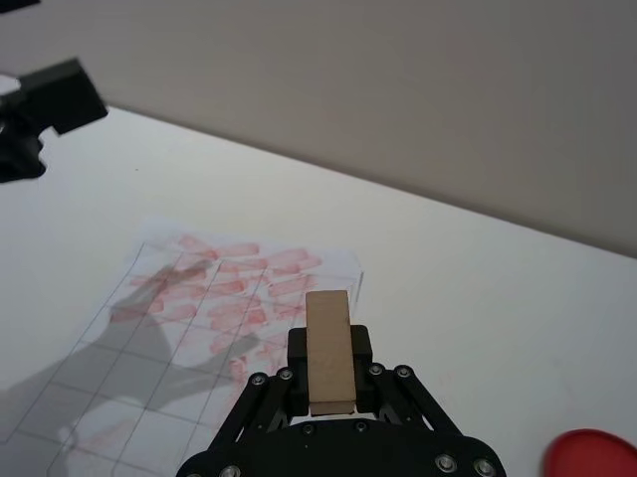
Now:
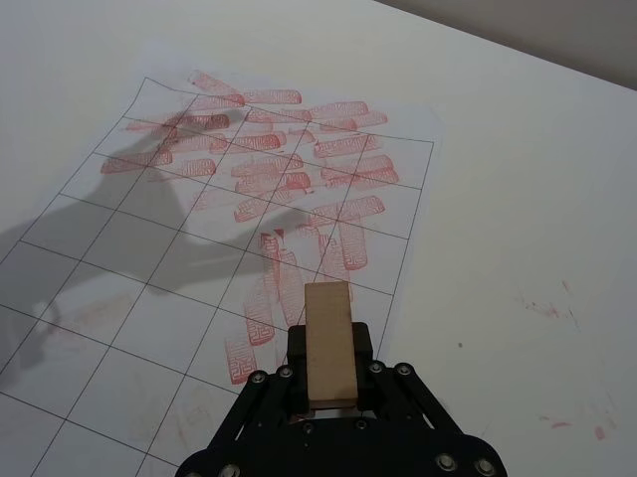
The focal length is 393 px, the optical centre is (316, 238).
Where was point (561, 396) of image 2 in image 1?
hidden
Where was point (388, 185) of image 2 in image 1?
hidden
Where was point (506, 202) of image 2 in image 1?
[408, 320]
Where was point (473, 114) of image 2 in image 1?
[383, 253]
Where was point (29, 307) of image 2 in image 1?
[55, 433]
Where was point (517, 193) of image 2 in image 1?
[416, 312]
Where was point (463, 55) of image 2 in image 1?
[375, 206]
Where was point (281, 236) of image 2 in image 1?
[244, 361]
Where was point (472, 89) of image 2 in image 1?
[382, 233]
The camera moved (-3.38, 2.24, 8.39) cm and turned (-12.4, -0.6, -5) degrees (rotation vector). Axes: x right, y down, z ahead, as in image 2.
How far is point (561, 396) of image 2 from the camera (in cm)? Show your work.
In image 1: hidden, so can't triangulate
Depth ≈ 16.4 cm
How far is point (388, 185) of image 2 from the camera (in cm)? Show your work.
In image 1: hidden, so can't triangulate
Depth ≈ 21.6 cm
